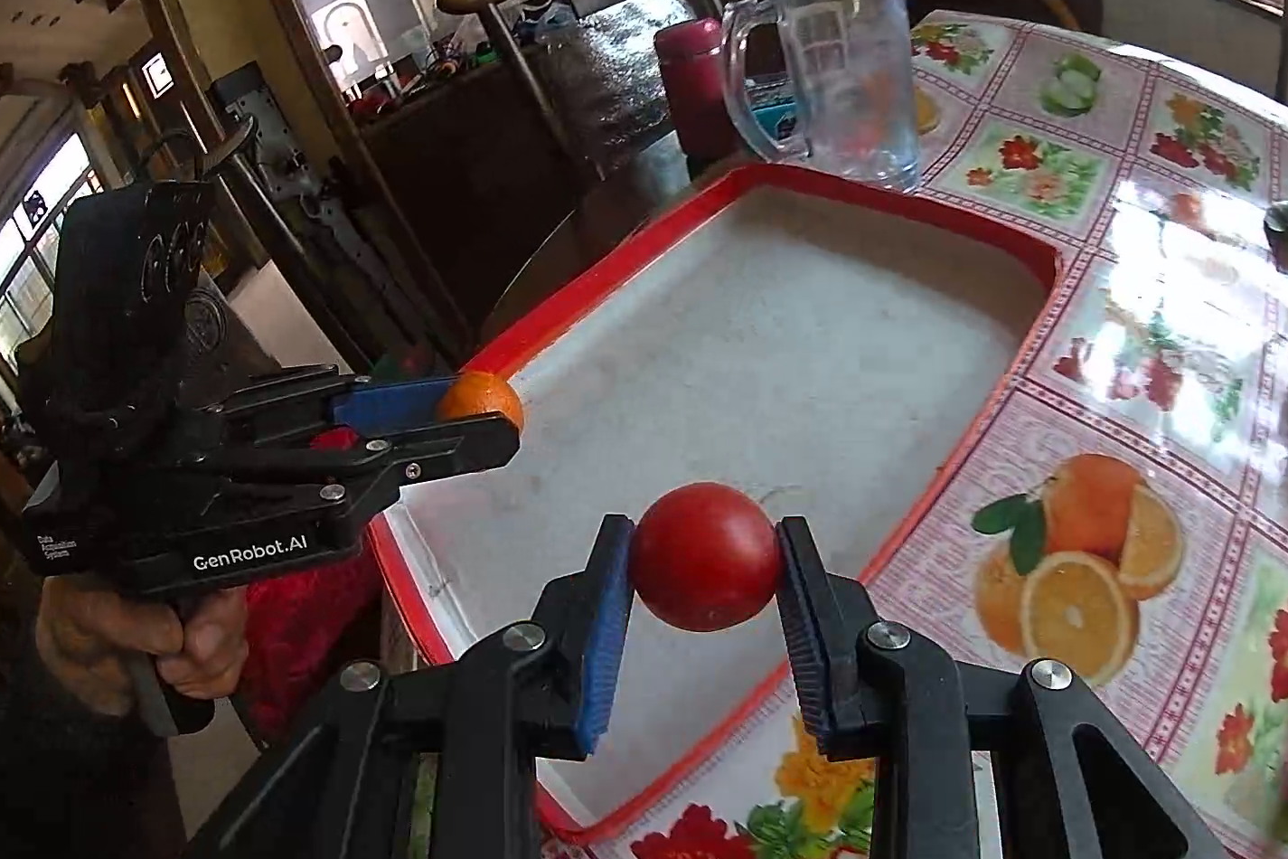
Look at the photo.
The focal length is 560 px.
- Should I tell a person facing the camera to turn to their right from the red tomato near x=703, y=547 to find the orange near x=1080, y=620? Answer in JSON.
- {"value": "no"}
- If the image were flipped horizontally, which would be further left, the red tomato near x=703, y=547 or the orange near x=1080, y=620? Answer in JSON.
- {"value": "the orange"}
